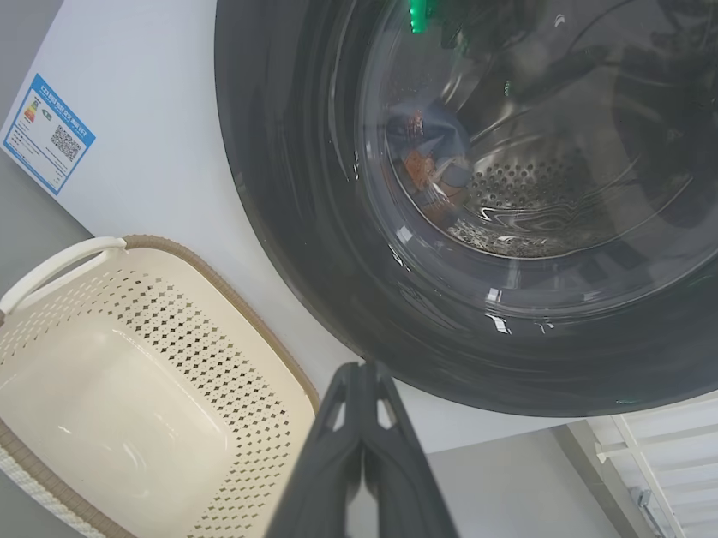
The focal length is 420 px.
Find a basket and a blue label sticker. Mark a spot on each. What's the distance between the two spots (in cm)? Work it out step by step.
Basket: at (186, 325), depth ~ 45.7 cm
Blue label sticker: at (47, 132), depth ~ 38.3 cm
Offset across the image ~ 21.3 cm
Depth offset = 45.7 - 38.3 = 7.4 cm
Distance = sqrt(offset across the image**2 + depth offset**2) = sqrt(21.3**2 + 7.4**2) = 22.5 cm
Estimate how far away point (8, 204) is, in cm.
41.7
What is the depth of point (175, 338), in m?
0.468
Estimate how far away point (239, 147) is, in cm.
31.5
